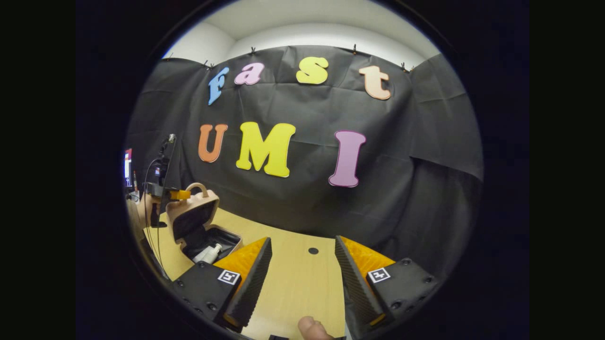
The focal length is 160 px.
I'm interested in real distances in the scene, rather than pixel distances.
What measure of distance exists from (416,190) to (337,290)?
0.685 meters

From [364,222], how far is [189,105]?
1.602 metres

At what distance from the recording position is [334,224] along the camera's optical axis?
0.813 metres

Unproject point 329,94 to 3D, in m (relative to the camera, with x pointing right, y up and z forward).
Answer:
(0.160, 0.543, 0.685)

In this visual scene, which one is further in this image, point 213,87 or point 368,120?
point 213,87

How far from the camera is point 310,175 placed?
76.0cm

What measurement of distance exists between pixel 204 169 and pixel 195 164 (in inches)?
4.71

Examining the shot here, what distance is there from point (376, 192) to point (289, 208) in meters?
0.482

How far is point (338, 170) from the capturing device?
2.395 feet

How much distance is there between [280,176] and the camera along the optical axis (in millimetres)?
813

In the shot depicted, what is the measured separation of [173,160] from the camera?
3.095 ft

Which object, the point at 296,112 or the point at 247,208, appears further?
the point at 247,208

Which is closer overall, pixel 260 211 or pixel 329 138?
pixel 329 138

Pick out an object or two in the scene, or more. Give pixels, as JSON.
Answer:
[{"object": "white bottle", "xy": [208, 253]}]

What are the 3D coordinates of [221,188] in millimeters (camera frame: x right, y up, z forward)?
(-514, -27, 935)

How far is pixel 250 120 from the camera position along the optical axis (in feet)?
2.656

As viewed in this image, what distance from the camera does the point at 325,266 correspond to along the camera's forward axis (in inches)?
24.58

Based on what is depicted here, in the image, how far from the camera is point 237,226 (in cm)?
87.9
